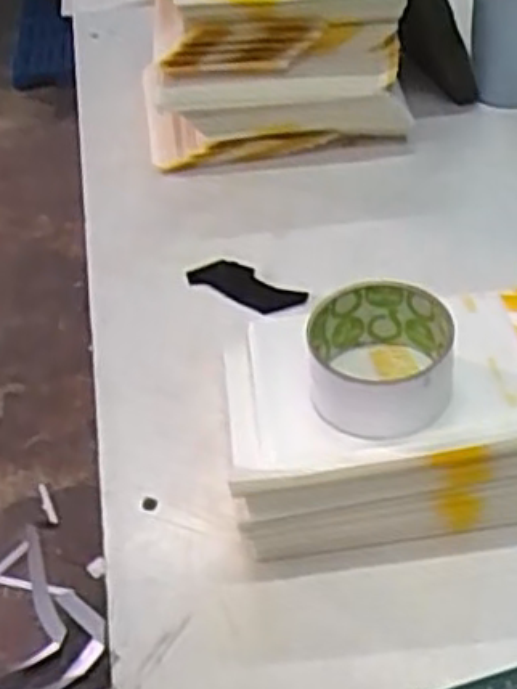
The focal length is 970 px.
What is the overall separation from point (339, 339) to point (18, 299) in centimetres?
144.5

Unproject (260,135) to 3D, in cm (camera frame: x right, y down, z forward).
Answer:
(0.3, -18.3, 85.8)

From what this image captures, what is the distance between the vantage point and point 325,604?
0.51 meters

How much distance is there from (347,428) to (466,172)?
1.168 ft

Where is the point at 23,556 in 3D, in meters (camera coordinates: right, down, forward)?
(-0.335, 0.304, 1.423)

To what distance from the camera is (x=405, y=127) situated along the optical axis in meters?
0.85

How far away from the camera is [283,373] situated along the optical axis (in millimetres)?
570

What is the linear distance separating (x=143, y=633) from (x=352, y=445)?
151 millimetres

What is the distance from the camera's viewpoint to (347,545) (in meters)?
0.52

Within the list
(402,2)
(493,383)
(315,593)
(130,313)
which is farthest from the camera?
(402,2)

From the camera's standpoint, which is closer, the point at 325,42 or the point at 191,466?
the point at 191,466

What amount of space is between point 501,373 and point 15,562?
3.350 feet

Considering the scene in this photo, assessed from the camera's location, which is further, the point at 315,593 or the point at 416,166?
the point at 416,166

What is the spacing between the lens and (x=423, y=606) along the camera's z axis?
1.642 ft

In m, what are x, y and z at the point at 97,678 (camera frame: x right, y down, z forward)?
(-0.203, 0.423, 1.248)

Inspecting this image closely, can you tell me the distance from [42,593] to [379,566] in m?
0.96

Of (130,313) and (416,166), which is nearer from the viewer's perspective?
(130,313)

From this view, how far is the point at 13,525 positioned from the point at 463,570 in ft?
3.57

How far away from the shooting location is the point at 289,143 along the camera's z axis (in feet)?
2.83

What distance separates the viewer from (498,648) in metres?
0.48

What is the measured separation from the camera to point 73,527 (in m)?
1.47

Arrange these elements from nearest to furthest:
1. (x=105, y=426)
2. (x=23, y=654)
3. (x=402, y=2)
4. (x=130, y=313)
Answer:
(x=105, y=426), (x=130, y=313), (x=402, y=2), (x=23, y=654)

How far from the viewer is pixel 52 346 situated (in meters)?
1.82
